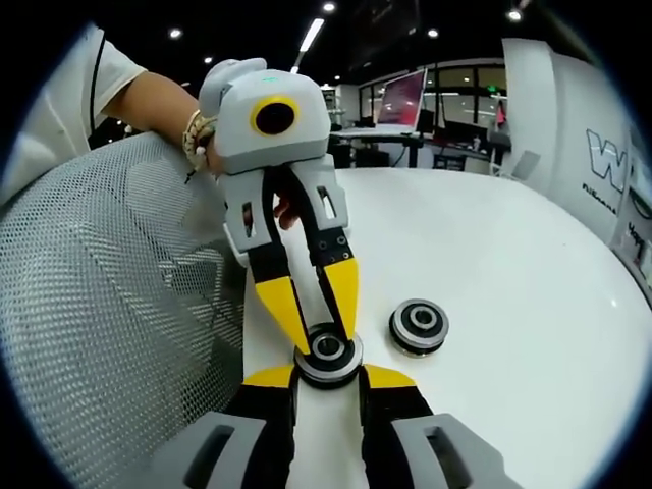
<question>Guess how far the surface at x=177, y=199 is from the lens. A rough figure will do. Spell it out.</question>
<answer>seventeen centimetres</answer>
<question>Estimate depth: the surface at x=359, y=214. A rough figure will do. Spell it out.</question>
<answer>thirty-two centimetres</answer>
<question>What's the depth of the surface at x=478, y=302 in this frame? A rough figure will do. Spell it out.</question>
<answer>seventeen centimetres</answer>
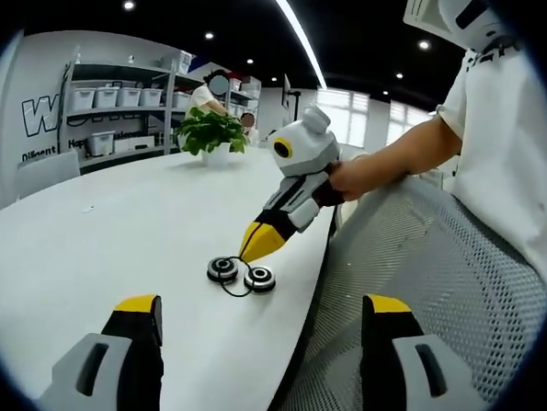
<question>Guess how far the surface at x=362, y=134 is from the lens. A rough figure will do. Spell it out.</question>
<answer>five hundred nineteen centimetres</answer>
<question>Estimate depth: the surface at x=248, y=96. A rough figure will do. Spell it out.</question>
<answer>three hundred ninety-nine centimetres</answer>
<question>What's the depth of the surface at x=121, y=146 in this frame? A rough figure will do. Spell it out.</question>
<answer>one hundred seventy-nine centimetres</answer>
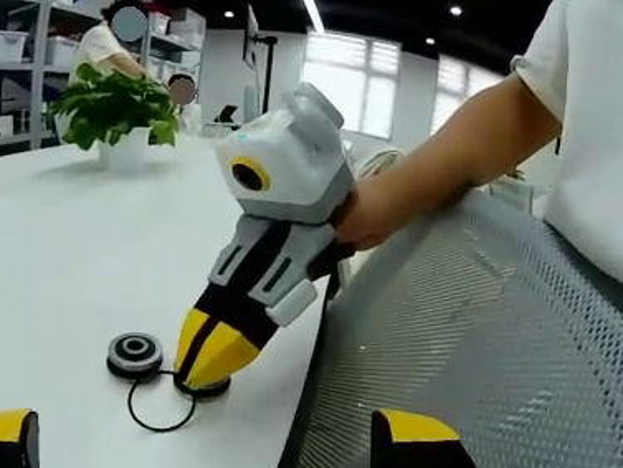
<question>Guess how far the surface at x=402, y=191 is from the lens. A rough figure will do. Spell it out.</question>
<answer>twenty-nine centimetres</answer>
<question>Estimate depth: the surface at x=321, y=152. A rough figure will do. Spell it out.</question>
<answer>twenty-one centimetres</answer>
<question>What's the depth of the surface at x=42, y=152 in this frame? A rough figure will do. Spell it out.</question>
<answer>ninety-eight centimetres</answer>
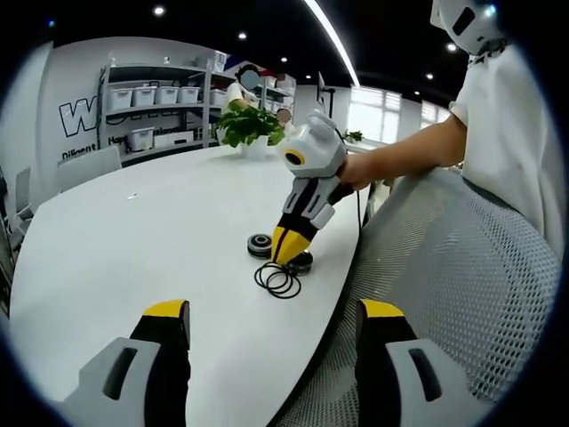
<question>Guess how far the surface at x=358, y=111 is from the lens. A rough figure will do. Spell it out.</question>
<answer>four hundred eighty-four centimetres</answer>
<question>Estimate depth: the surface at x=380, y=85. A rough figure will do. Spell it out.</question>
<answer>four hundred five centimetres</answer>
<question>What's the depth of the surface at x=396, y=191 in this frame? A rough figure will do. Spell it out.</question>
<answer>thirty-four centimetres</answer>
